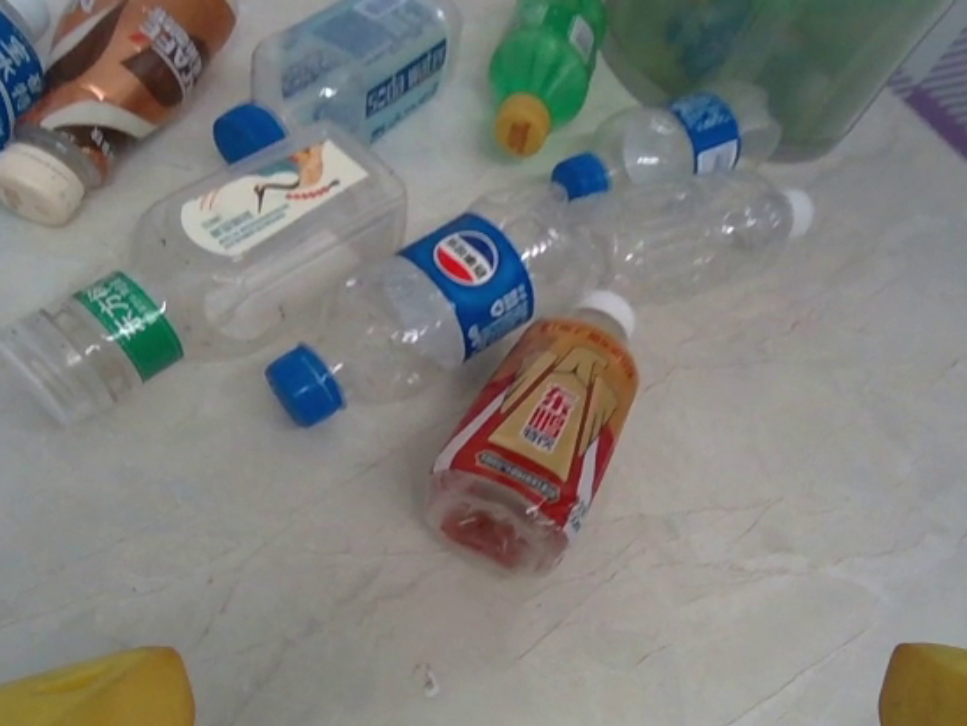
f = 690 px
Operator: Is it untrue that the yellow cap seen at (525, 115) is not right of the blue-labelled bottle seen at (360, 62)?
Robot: yes
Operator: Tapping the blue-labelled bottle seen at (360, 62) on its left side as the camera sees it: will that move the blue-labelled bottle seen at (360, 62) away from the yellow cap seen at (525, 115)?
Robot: no
